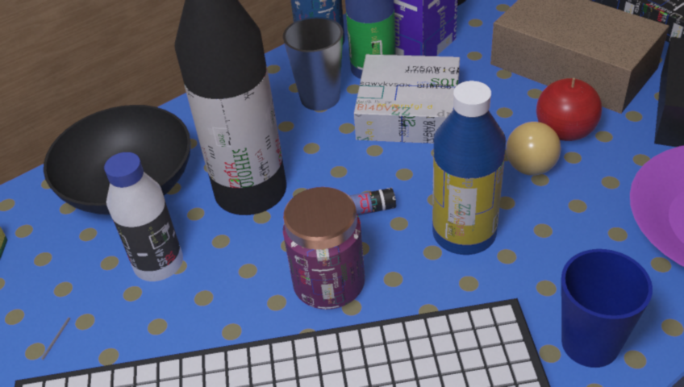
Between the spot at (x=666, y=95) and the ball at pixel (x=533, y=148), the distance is 154 mm.
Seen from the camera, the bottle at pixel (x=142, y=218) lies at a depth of 702 mm.
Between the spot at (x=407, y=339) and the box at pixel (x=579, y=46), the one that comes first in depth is the spot at (x=407, y=339).
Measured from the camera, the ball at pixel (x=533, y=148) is 785 mm away.
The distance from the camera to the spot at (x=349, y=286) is 706 mm.
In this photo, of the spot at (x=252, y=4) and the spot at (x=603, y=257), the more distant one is the spot at (x=252, y=4).
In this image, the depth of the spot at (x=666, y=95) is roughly 814 mm.
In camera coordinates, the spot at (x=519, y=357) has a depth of 657 mm.
